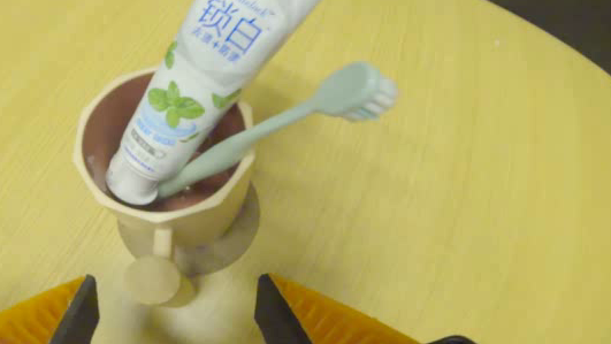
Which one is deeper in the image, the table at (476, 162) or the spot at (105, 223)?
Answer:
The table at (476, 162)
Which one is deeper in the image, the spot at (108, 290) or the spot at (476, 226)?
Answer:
The spot at (476, 226)
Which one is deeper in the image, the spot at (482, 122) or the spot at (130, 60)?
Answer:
The spot at (482, 122)
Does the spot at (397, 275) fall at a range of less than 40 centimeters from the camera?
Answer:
Yes
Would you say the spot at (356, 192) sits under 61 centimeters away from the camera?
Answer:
Yes
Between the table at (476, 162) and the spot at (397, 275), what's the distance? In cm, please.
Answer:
Roughly 13.5 centimeters
